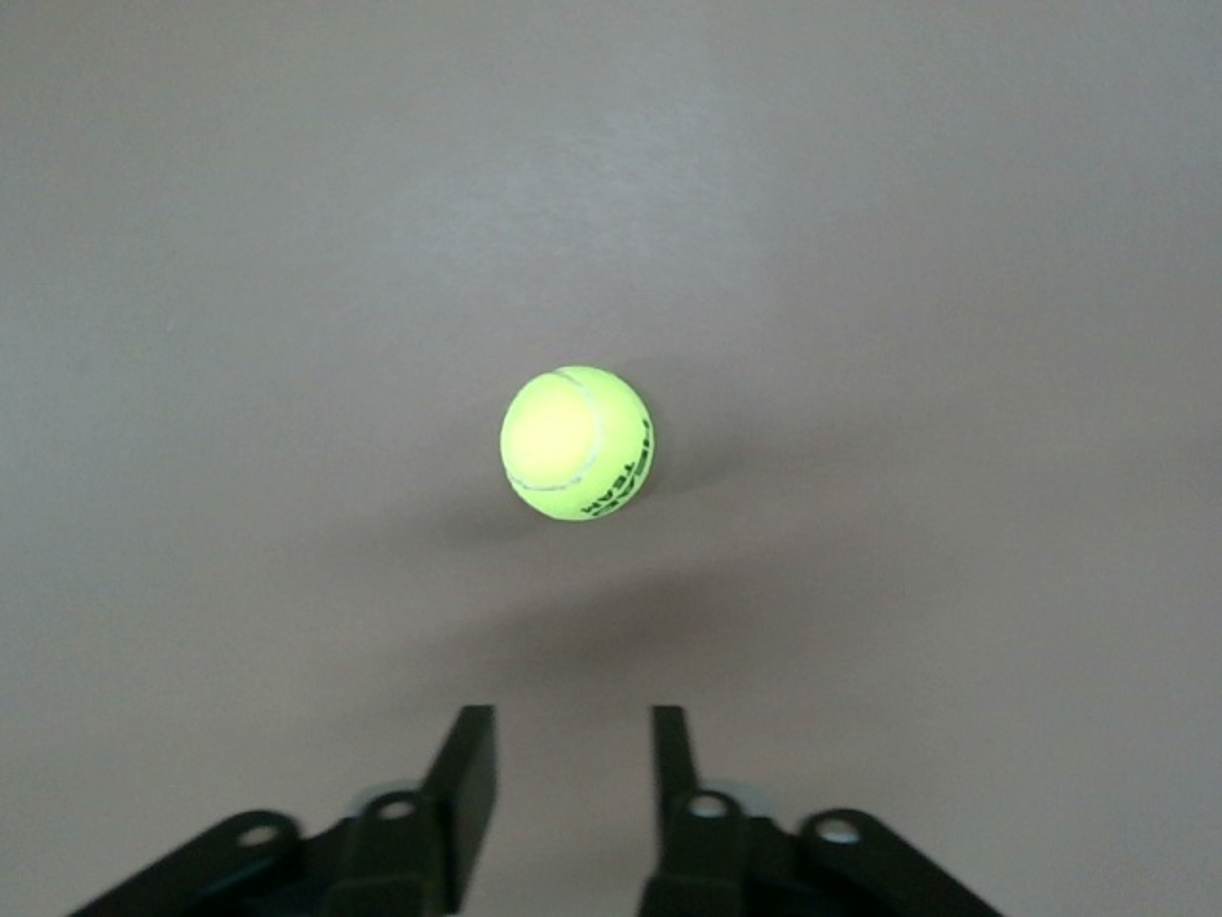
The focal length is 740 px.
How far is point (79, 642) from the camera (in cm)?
36.2
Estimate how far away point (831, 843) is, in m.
0.106
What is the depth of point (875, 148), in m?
0.327
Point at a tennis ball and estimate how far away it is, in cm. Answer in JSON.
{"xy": [575, 430], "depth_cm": 29.6}
